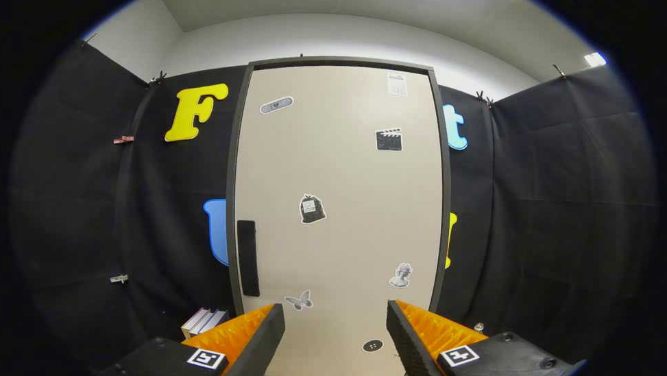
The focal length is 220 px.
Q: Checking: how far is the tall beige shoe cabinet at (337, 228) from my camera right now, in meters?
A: 0.363 metres
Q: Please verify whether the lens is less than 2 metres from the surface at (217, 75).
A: yes
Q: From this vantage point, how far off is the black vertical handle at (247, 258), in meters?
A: 0.358 metres
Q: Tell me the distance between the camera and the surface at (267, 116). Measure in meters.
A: 0.378 metres
